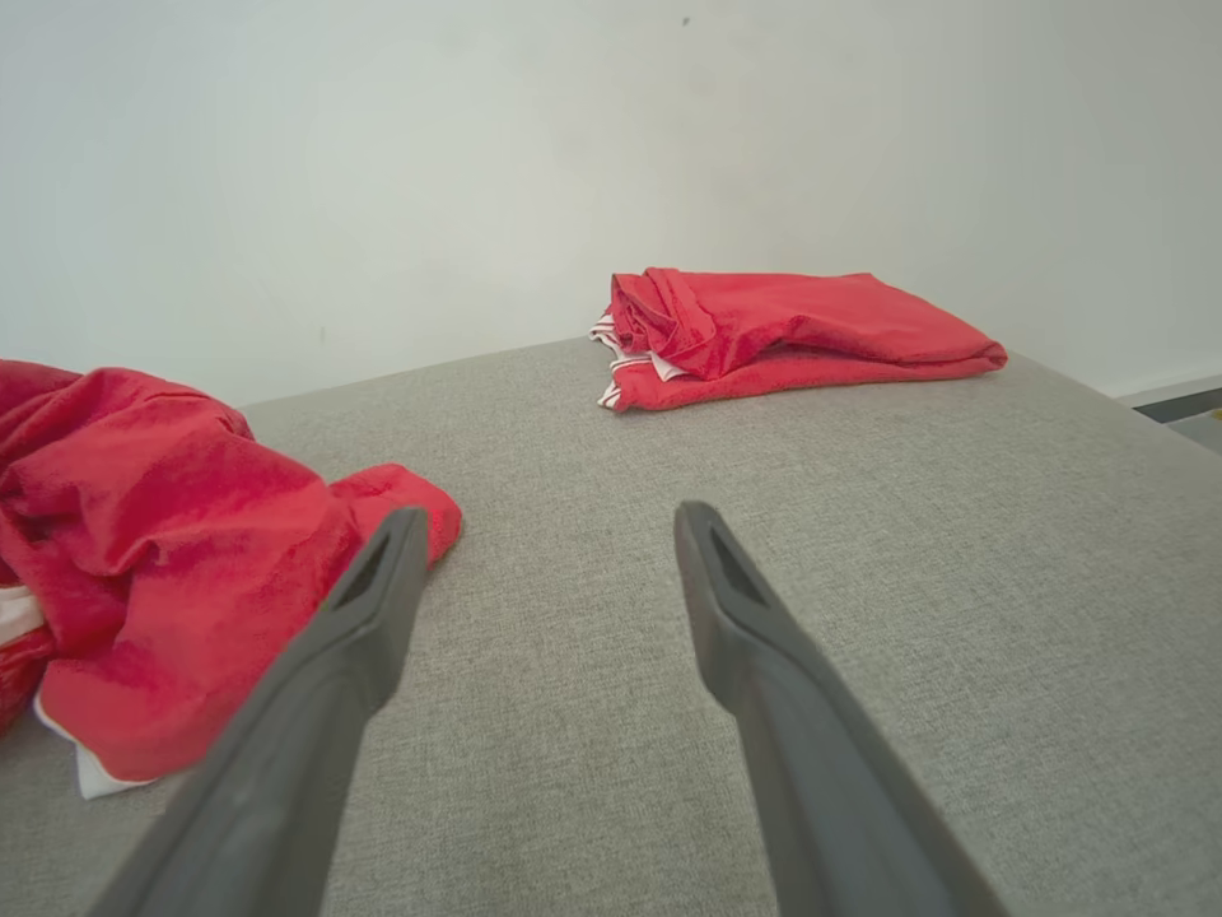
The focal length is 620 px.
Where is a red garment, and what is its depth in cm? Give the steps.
Pixel: (32, 520)
Opposite edges: (98, 371), (114, 782)
Size in the image = sqrt((114 - 98)^2 + (782 - 371)^2) = 411 px
True size ≈ 14.2 cm
Depth = focal length * true size / size in the image = 620 * 14.2 / 411 = 21.4 cm
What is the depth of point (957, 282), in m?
0.668
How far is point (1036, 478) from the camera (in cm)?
26.0
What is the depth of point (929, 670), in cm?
19.3
